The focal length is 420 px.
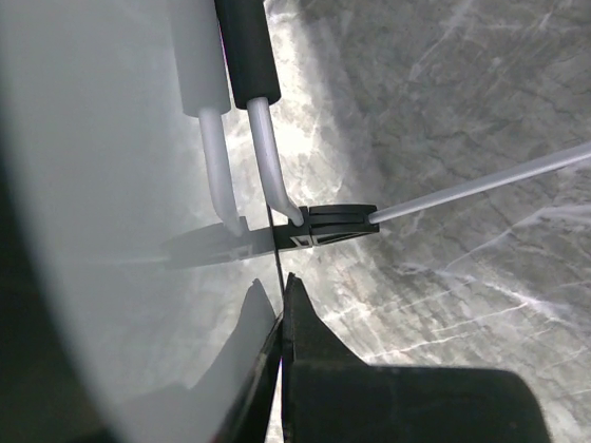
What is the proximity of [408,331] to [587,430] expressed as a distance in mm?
80

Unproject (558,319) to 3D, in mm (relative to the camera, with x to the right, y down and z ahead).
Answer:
(90, 33, 141)

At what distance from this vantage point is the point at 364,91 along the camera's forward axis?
0.203m

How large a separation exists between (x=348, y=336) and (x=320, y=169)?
0.102 metres

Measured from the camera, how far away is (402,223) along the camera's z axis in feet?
0.642

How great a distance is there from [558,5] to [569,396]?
12.8 centimetres

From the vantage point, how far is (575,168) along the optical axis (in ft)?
0.424

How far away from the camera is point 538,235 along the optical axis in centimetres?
14.2

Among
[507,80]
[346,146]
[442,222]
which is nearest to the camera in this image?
[507,80]

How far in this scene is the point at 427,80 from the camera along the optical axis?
17.1cm

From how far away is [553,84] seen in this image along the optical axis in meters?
0.131

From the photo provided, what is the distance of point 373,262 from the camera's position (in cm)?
21.8

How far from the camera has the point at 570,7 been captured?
124 millimetres

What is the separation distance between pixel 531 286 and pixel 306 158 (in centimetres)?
14.7

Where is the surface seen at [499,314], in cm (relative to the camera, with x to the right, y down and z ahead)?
(7.9, 3.6, 16.0)

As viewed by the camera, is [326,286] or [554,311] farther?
[326,286]

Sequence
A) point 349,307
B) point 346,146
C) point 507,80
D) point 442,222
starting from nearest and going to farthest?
point 507,80
point 442,222
point 346,146
point 349,307

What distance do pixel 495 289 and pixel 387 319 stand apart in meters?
0.068

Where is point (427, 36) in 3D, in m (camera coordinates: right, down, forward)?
(0.053, -0.074, 0.167)

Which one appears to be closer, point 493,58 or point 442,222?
point 493,58

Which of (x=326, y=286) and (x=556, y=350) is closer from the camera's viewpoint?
(x=556, y=350)

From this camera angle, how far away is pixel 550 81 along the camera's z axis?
13.2 cm
